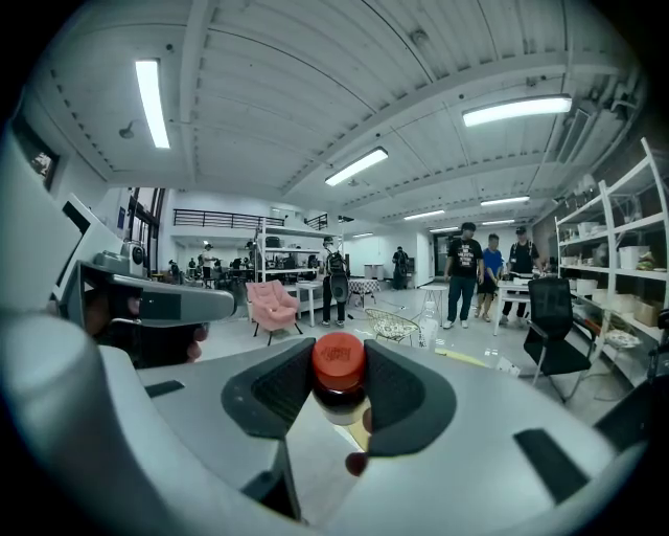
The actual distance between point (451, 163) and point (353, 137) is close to 76.4 inches.
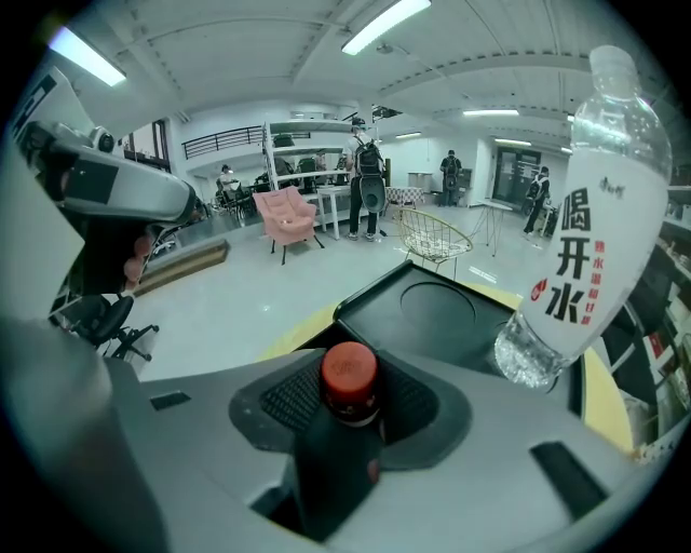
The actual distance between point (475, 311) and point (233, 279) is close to 90.7 inches.
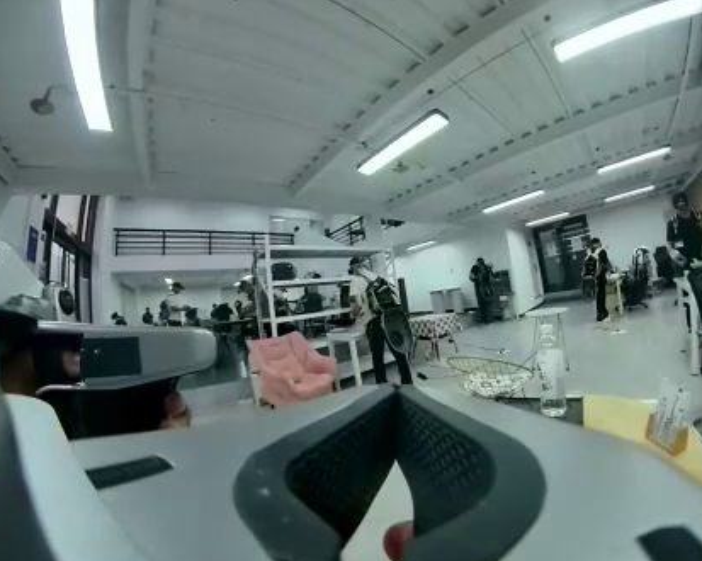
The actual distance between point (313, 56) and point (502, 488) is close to 92.0 inches.
